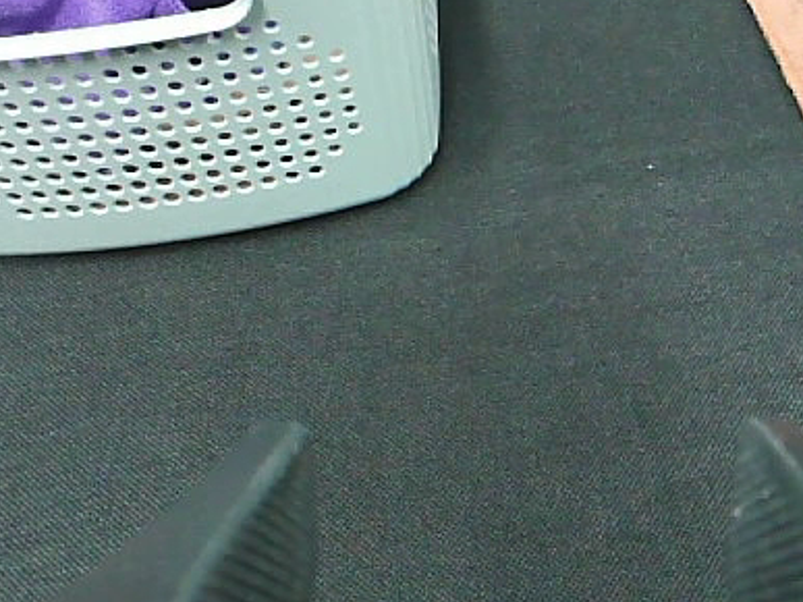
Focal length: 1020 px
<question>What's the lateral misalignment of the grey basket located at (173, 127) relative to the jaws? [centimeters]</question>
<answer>Left 13.2 cm</answer>
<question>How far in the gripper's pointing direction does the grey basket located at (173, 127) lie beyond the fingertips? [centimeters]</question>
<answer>~29.2 cm</answer>
